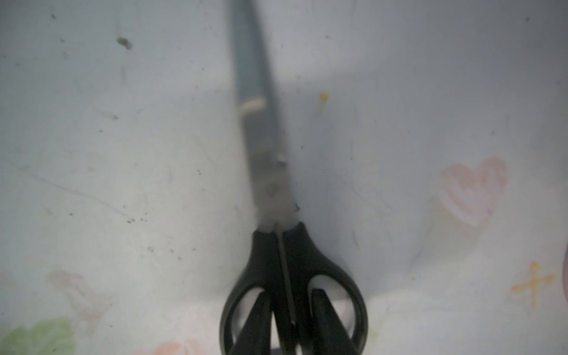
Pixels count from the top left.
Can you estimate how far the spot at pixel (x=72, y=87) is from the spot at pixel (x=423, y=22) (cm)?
Approx. 14.9 centimeters.
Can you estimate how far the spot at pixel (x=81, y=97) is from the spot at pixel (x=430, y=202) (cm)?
Approx. 16.1 centimeters.
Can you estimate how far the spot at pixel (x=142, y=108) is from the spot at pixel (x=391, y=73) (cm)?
Approx. 10.8 centimeters.
